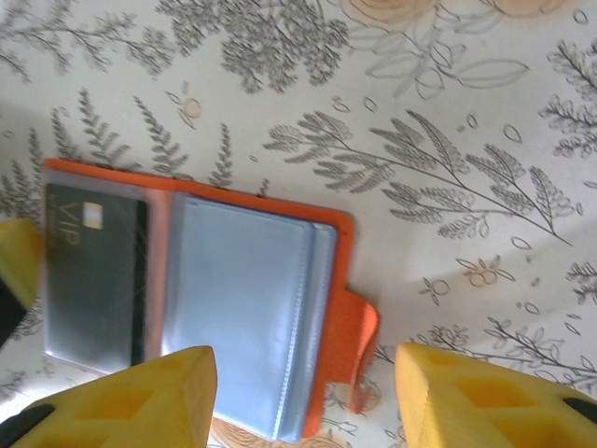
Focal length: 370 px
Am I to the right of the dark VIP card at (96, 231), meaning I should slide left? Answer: Yes.
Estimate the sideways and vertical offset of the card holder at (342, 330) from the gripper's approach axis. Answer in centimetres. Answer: Right by 1.5 centimetres; down by 2.7 centimetres.
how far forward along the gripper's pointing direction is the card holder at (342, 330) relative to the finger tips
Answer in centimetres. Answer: 4.2 centimetres.
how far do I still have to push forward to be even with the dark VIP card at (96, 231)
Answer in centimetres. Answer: 7.5 centimetres.
